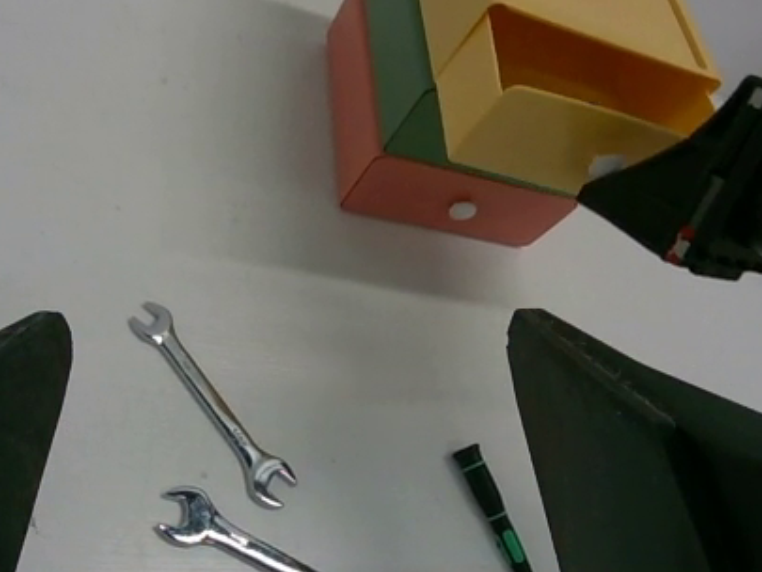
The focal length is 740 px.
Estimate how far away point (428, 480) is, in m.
0.482
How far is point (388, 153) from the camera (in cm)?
52.4
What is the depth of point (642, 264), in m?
0.696
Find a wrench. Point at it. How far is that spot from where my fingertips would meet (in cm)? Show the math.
Where the fingertips would meet: at (286, 324), depth ≈ 14.9 cm
Wrench: at (157, 332), depth ≈ 46.0 cm
Forward = object depth - fingertip depth = 46.0 - 14.9 = 31.1 cm
Right of the fingertips ≈ -9.3 cm
Down from the fingertips ≈ 3.9 cm
Total distance = √(forward² + right² + down²) = √(31.1² + (-9.3)² + 3.9²) = 32.7 cm
